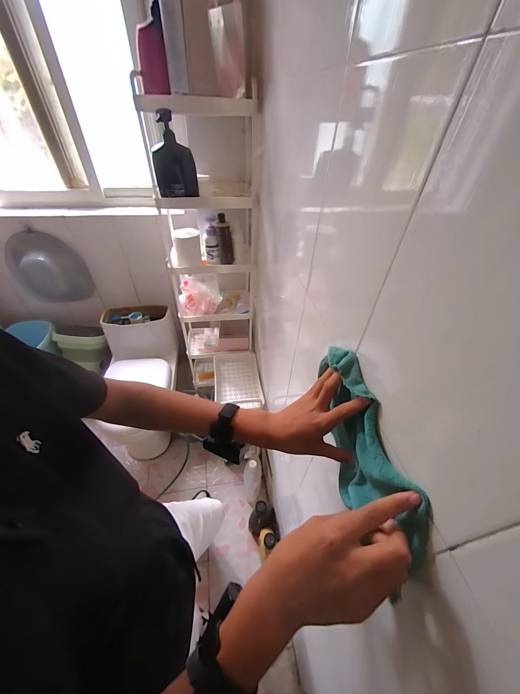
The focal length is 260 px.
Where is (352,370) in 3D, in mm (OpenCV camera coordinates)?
(115, 29, 325)

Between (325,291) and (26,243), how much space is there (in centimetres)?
138.4

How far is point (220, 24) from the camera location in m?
0.628

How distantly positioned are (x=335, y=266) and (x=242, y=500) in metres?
1.178

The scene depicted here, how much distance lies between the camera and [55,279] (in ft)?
4.274

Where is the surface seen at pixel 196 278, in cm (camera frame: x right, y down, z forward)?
(-26.3, -28.7, 108.4)

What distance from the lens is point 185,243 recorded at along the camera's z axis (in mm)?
939

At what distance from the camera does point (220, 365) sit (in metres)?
1.255

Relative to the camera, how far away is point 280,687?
87.6cm

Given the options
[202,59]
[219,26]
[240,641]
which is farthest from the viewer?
[202,59]

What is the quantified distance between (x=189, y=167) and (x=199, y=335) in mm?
785

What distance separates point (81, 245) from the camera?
1.310 meters

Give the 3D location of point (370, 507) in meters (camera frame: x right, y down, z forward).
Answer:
(0.104, 0.151, 0.246)

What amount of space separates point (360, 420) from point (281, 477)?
0.947 meters

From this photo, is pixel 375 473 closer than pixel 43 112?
Yes

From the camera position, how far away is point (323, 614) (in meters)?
0.235

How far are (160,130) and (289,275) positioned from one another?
686 mm

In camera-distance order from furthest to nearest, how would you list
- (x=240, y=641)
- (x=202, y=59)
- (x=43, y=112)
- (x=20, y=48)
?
(x=43, y=112) > (x=20, y=48) > (x=202, y=59) > (x=240, y=641)

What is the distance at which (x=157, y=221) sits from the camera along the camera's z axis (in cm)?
124.7

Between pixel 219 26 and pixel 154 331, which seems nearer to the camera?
pixel 219 26

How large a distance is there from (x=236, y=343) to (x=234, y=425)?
0.901m

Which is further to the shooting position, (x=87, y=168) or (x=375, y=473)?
(x=87, y=168)

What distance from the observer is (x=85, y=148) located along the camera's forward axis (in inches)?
44.77
